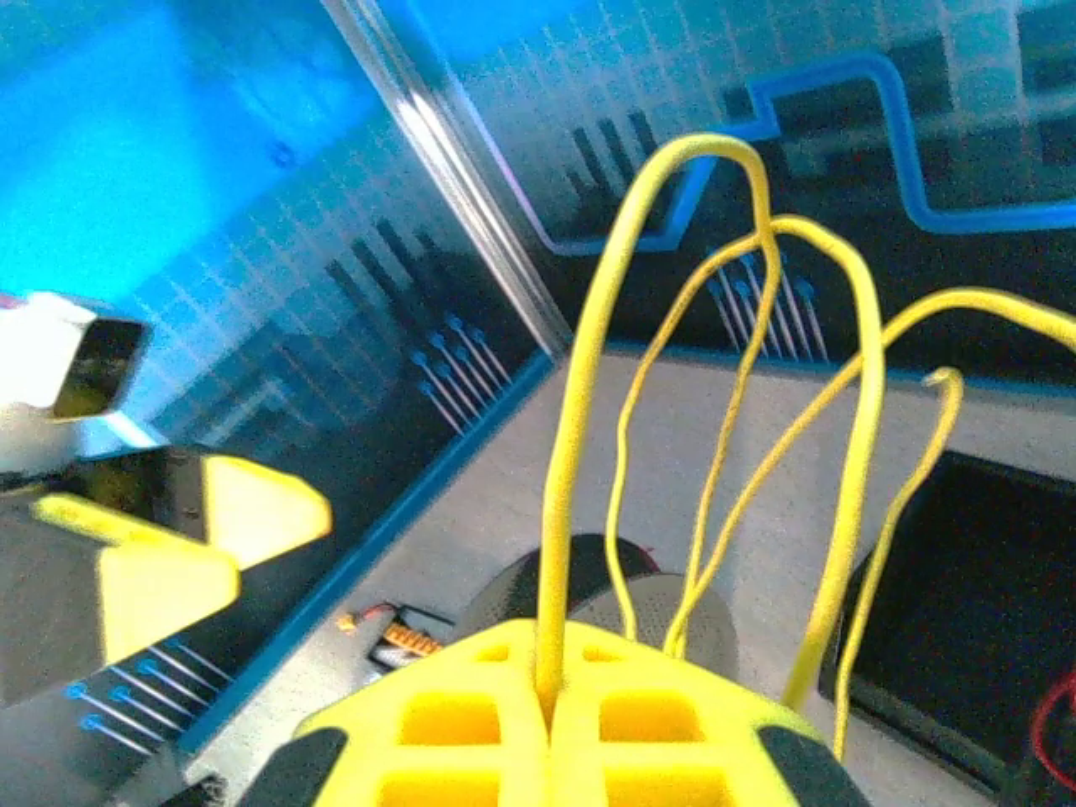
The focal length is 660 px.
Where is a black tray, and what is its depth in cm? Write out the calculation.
Position in the image: (969, 638)
Opposite edges: (935, 757), (1023, 471)
Size in pixels = sqrt((1023 - 935)**2 + (757 - 471)**2) = 299 px
True size ~ 18.1 cm
Distance from the camera = focal length * true size / size in pixels = 660 * 18.1 / 299 = 40.0 cm
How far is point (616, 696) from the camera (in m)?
0.070
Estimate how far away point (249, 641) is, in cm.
81.1
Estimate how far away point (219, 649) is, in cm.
78.9
